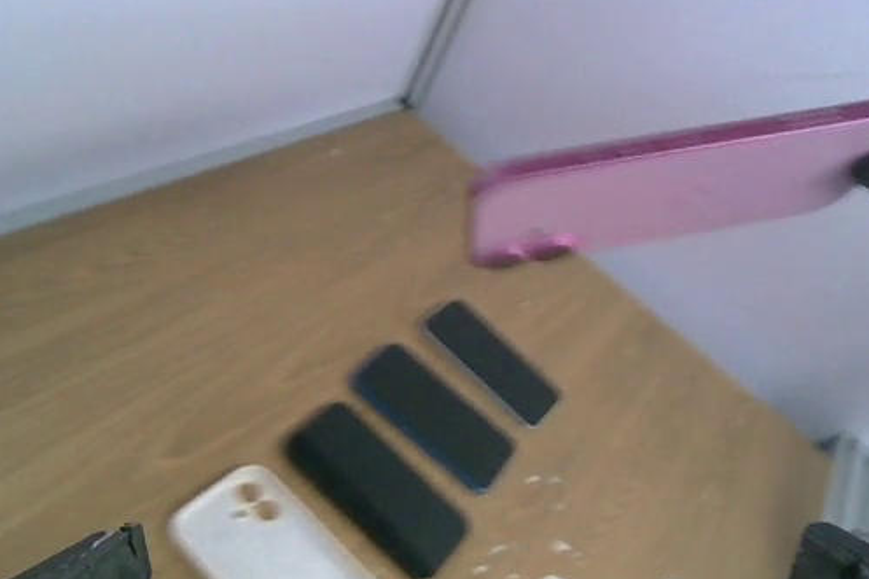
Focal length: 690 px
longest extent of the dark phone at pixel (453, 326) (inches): 5.6
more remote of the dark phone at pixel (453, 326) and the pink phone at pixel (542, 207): dark phone
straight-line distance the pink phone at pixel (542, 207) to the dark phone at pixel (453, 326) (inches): 17.8
